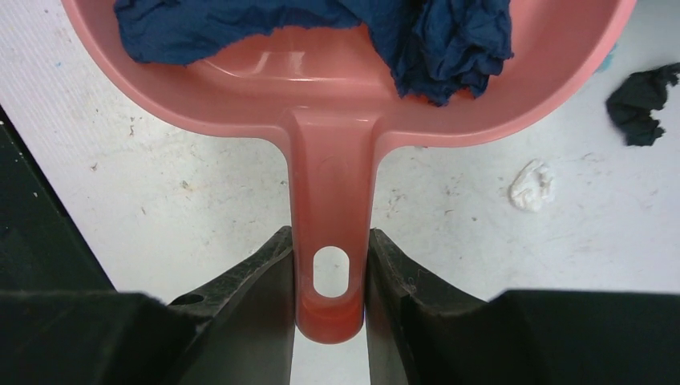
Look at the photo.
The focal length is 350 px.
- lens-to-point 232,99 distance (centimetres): 11.6
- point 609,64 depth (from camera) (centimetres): 29.9
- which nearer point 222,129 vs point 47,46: point 222,129
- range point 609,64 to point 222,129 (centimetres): 34.8
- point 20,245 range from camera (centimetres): 28.6
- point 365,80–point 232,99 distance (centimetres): 4.6
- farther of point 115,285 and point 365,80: point 115,285
